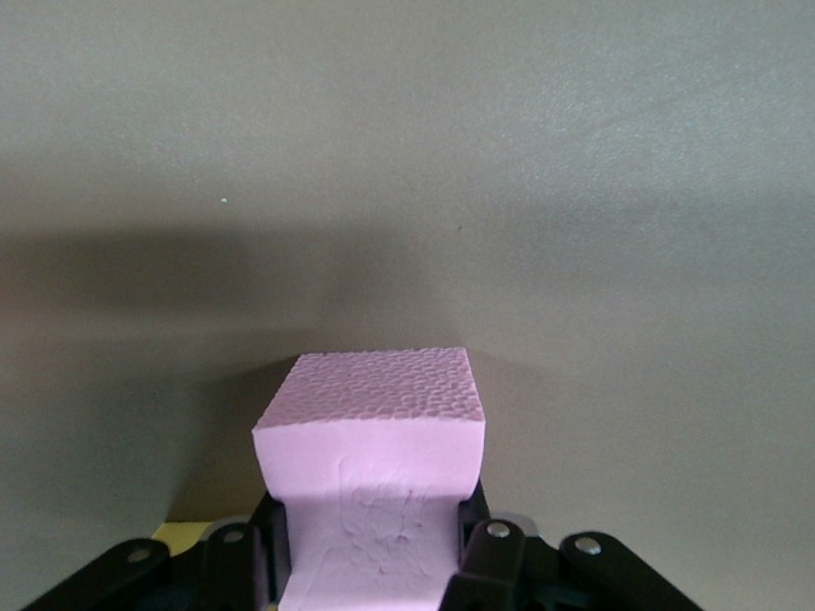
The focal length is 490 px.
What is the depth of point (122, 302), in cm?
17.9
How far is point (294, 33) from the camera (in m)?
0.159
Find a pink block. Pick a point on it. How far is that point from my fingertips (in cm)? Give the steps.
Where the fingertips would meet: at (378, 486), depth ≈ 16.4 cm
Pink block: at (369, 438), depth ≈ 12.4 cm
Ahead = object depth - fingertip depth = 12.4 - 16.4 = -4.0 cm
Right of the fingertips ≈ 0.1 cm
Down from the fingertips ≈ -2.7 cm
Straight-line distance = √(ahead² + right² + down²) = √((-4.0)² + 0.1² + (-2.7)²) = 4.8 cm
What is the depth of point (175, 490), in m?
0.195
